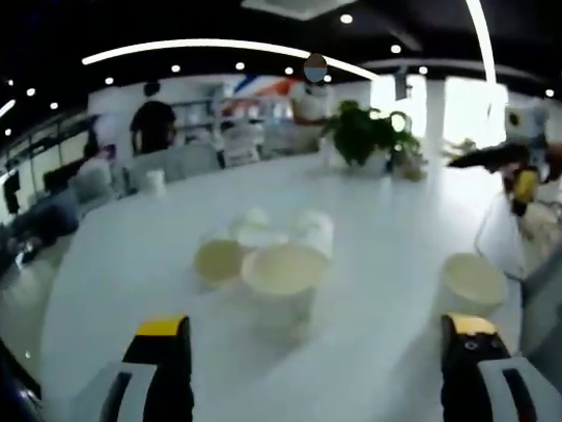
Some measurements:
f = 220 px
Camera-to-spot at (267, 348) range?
19.3 cm
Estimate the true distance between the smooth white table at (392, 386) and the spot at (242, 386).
13.7 cm
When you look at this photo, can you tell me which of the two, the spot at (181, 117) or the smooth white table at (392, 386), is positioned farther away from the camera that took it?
the spot at (181, 117)
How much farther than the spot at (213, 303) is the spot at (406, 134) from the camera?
43.5 cm
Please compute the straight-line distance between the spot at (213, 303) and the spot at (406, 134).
81.5 cm
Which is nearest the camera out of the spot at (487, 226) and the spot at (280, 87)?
the spot at (487, 226)
